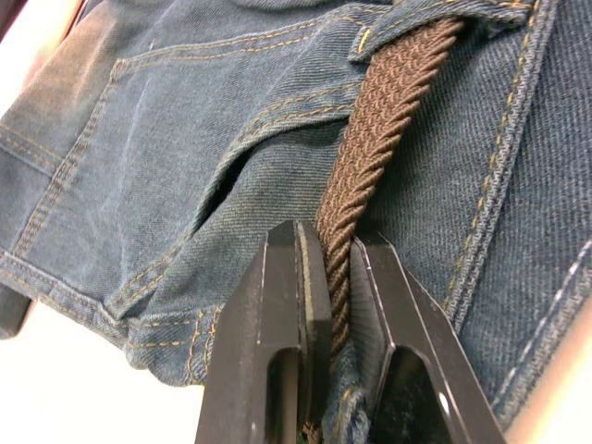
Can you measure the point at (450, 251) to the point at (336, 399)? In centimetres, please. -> Just about 4.2 cm.
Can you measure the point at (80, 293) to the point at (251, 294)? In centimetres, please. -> Just about 16.0 cm.
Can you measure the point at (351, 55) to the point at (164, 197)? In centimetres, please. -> Just about 9.9 cm.
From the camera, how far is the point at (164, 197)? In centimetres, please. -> The point at (164, 197) sits about 16.1 cm away.
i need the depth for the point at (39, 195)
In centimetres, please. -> Close to 24.1 cm.
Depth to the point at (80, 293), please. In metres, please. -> 0.186 m or so.
